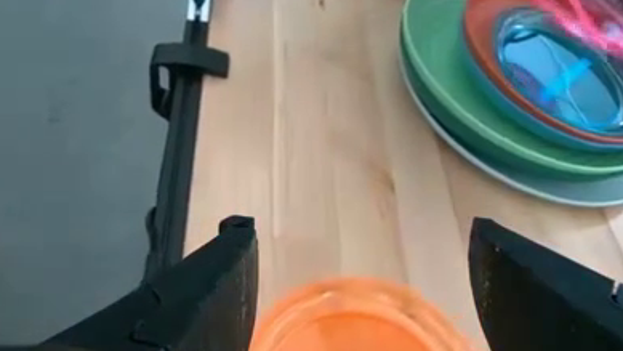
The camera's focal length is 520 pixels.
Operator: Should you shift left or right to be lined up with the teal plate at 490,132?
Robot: right
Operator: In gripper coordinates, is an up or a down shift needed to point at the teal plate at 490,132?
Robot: down
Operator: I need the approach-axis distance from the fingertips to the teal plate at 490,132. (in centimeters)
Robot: 26.9
